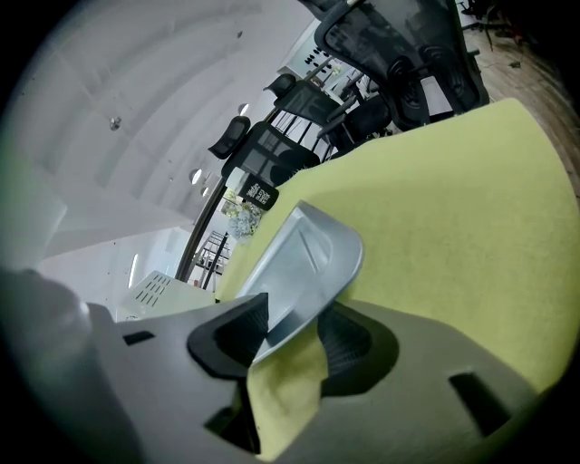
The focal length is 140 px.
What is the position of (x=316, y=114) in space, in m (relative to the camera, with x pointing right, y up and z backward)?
(0.186, 0.860, -0.842)

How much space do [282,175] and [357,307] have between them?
2.866 ft

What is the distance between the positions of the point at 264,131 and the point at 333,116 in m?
0.469

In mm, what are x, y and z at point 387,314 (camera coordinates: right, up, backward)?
(56, -50, -62)

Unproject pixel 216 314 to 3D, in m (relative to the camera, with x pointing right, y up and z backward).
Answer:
(-0.042, -0.048, -0.063)

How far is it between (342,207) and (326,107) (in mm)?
1178

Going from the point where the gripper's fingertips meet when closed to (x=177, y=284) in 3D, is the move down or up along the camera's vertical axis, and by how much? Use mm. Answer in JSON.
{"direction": "down", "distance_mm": 138}

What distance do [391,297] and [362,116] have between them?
107.8cm

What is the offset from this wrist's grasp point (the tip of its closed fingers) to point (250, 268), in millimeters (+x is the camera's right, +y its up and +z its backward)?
(-99, -49, -230)

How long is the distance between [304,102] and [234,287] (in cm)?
126.0

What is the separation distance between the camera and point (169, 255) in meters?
3.666

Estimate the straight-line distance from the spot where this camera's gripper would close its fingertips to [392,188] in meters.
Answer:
0.150

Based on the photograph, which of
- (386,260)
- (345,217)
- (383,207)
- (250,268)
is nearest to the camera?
(386,260)

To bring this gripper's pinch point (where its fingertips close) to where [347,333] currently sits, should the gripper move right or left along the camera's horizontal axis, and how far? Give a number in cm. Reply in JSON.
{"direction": "right", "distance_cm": 4.0}

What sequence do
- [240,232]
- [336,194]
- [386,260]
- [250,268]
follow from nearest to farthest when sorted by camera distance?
1. [386,260]
2. [336,194]
3. [250,268]
4. [240,232]

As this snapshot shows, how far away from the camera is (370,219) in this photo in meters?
0.133

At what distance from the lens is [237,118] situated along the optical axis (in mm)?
732

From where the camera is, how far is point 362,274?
0.374 feet

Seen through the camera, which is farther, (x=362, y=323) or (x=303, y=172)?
(x=303, y=172)

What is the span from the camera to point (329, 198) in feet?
0.687

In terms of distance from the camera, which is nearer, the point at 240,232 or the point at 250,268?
the point at 250,268

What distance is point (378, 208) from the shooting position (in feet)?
0.425

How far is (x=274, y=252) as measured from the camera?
20.8 centimetres

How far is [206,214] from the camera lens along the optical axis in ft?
2.962

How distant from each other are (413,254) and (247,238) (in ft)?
1.395

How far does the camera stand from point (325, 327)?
0.285ft

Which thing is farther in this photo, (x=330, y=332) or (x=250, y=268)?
(x=250, y=268)
